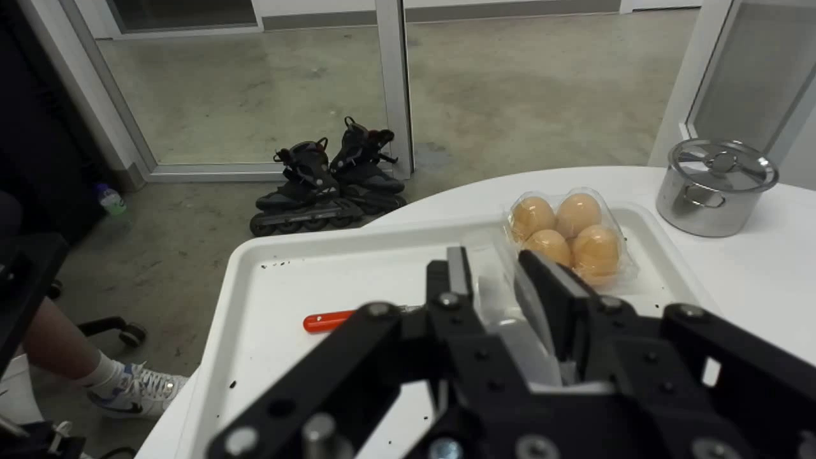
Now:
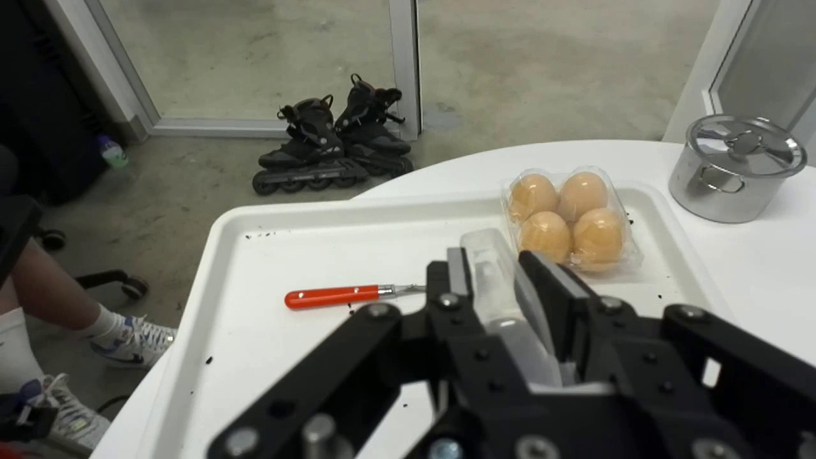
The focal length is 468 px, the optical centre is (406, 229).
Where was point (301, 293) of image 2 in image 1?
[319, 317]
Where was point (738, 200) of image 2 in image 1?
[721, 215]
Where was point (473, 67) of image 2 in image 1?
[461, 108]
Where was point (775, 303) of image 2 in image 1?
[764, 308]
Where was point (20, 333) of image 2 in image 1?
[23, 380]
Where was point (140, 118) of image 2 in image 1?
[138, 166]
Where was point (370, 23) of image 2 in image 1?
[360, 71]
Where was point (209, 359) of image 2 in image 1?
[233, 384]
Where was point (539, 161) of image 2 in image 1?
[534, 188]
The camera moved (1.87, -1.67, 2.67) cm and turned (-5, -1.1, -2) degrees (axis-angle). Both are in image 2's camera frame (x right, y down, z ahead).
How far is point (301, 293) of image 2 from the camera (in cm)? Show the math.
In image 1: (319, 317)
Lens distortion: small
With the camera's turn undone = (319, 317) rotated by (5, 1.1, 2) degrees = (327, 272)
Shift in x = 327 - 301 = 26 px
Pixels from centre = 327 - 406 = -79 px
Depth = (focal length * move right - pixels from centre * move ahead) / shift = (468 * 1.87 - (-79) * 2.67) / 26 = (875.16 - (-210.93)) / 26 = 1086.09 / 26 = 41.8 cm
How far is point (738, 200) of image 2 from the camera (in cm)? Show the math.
In image 1: (721, 215)
Lens distortion: small
With the camera's turn undone = (721, 215) rotated by (5, 1.1, 2) degrees = (737, 185)
Shift in y = 185 - 200 = -15 px
Pixels from centre = 185 - 229 = -44 px
Depth = (focal length * move down - pixels from centre * move ahead) / shift = (468 * (-1.67) - (-44) * 2.67) / (-15) = (-781.56 - (-117.48)) / (-15) = -664.08 / (-15) = 44.3 cm
